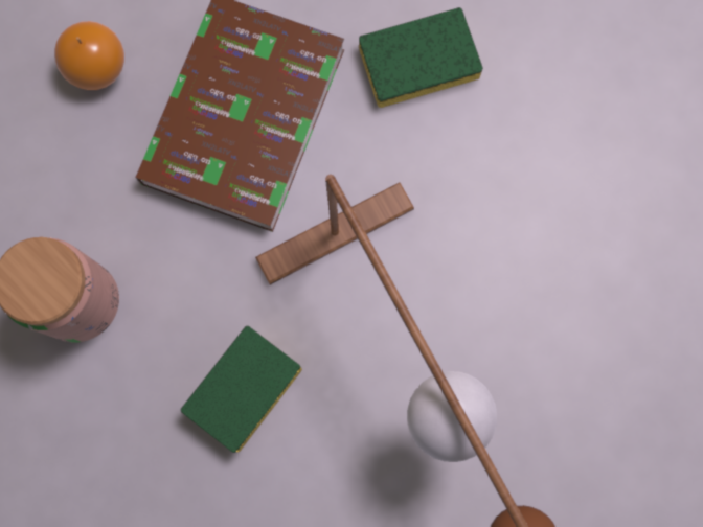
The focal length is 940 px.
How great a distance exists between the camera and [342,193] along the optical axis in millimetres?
722

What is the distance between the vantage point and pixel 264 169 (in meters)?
0.905

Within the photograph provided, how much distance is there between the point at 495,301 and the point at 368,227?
0.143 meters

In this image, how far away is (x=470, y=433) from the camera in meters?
0.686

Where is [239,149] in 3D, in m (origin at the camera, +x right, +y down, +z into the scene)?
(-0.109, -0.111, 0.909)

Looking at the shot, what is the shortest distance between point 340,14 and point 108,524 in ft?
1.807

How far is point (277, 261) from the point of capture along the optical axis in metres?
0.904

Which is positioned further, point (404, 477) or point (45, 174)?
point (45, 174)

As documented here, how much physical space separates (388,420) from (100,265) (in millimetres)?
317

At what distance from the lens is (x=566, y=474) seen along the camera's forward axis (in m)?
0.877

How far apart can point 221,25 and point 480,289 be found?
36.6 centimetres

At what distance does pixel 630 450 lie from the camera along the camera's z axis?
881 millimetres

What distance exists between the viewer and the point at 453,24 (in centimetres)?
93.5

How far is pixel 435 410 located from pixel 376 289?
22.1cm

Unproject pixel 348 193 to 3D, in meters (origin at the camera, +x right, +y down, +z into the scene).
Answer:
(-0.003, -0.069, 0.929)

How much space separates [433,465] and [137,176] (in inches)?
15.55

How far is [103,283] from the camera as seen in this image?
0.847 m

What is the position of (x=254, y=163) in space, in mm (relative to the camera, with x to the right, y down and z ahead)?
(-93, -97, 906)

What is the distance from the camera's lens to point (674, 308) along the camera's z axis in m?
0.906
